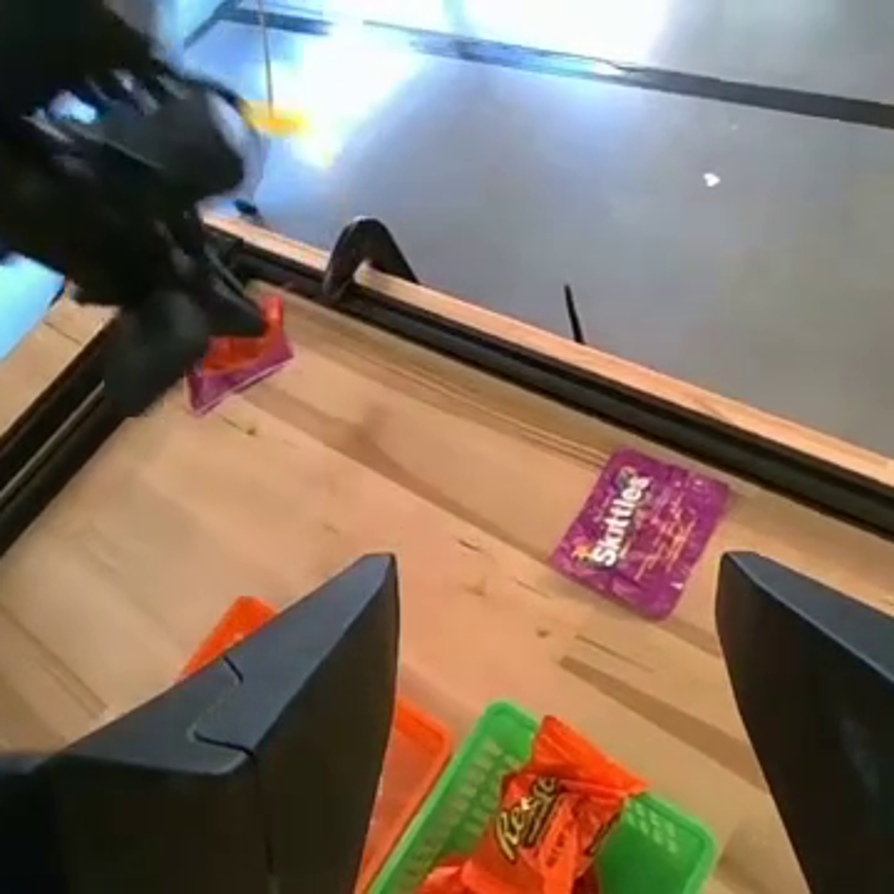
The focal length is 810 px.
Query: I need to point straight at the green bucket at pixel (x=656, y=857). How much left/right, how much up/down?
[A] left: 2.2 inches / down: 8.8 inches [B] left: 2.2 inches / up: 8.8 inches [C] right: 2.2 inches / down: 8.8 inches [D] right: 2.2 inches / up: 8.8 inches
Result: C
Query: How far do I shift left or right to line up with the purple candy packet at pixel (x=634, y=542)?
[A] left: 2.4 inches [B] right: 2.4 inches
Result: B
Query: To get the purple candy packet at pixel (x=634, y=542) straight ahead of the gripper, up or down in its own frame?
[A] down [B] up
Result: A
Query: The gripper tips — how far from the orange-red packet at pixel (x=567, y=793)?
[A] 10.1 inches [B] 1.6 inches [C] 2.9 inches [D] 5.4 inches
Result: A
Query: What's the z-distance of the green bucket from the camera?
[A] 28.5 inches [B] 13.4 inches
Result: B
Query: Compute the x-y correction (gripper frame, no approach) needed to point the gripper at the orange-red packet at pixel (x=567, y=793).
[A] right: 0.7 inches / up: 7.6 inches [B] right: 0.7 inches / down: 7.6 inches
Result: B
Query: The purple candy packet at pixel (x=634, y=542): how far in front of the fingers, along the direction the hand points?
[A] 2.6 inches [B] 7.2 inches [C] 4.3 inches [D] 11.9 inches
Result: D
